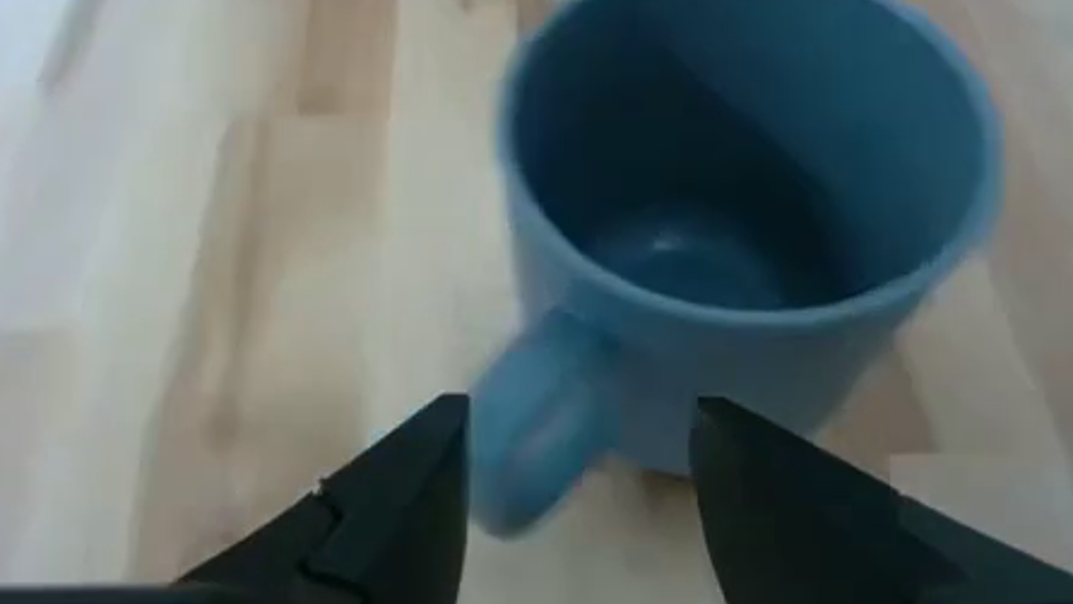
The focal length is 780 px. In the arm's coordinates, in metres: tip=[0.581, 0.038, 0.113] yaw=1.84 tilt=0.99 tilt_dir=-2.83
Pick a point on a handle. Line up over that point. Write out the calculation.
Handle: at (528, 424)
Going straight down, the gripper lands at: (587, 600)
Offset right in the picture ≈ -0.008 m
Offset up in the picture ≈ 0.007 m
Picture right, in the arm's axes = (cos(yaw), sin(yaw)) = (cos(1.84), sin(1.84)) = (-0.266, 0.964)
Picture up, in the arm's axes = (-sin(yaw), cos(yaw)) = (-0.964, -0.266)
Move = offset right * picture right + offset up * picture up = -0.008 * (-0.266, 0.964) + 0.007 * (-0.964, -0.266) = (-0.005, -0.010) m
Target = tip + move = (0.581, 0.038) + (-0.005, -0.010) = (0.576, 0.028) m
Length of the move = sqrt((-0.005)^2 + (-0.010)^2) = 0.011 m
Lined up already (within 0.02 m)? 0.011 < 0.02, so yes
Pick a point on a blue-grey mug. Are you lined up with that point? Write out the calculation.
Blue-grey mug: at (759, 212)
Going straight down, the gripper lands at: (587, 600)
Offset right in the picture ≈ 0.048 m
Offset up in the picture ≈ 0.082 m
Picture right, in the arm's axes = (cos(yaw), sin(yaw)) = (cos(1.84), sin(1.84)) = (-0.266, 0.964)
Picture up, in the arm's axes = (-sin(yaw), cos(yaw)) = (-0.964, -0.266)
Move = offset right * picture right + offset up * picture up = 0.048 * (-0.266, 0.964) + 0.082 * (-0.964, -0.266) = (-0.092, 0.024) m
Target = tip + move = (0.581, 0.038) + (-0.092, 0.024) = (0.489, 0.062) m
Length of the move = sqrt((-0.092)^2 + 0.024^2) = 0.095 m
Lined up (within 0.02 m)? 0.095 >= 0.02, so no
